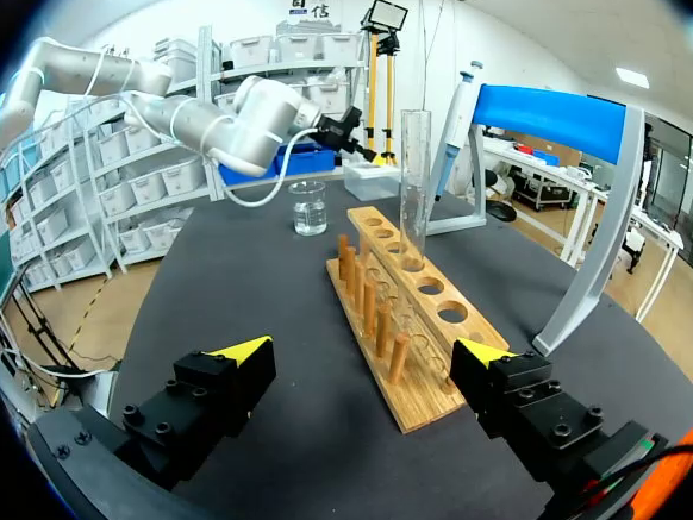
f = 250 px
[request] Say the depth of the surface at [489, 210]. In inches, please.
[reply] About 61.8 in
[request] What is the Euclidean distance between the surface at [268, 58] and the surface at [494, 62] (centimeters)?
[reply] About 274.3 cm
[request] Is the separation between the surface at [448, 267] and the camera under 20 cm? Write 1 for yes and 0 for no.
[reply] 0
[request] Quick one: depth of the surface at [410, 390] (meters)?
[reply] About 0.180 m
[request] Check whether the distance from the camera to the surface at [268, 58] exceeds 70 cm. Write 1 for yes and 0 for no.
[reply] 1
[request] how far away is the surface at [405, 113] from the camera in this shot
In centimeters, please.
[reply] About 13.6 cm
